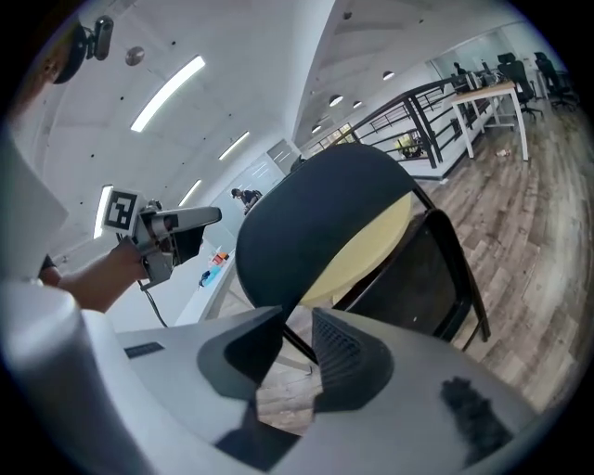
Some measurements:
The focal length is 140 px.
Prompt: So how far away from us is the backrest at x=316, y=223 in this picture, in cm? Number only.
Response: 27

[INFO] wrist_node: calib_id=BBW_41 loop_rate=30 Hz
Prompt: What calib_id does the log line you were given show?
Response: The calib_id in the log line is BBW_41.

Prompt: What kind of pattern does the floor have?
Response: wood-grain planks

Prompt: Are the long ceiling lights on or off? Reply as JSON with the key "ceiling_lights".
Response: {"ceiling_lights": "on"}

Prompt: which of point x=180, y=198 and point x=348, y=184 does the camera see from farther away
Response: point x=180, y=198

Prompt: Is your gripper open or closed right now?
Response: slightly open

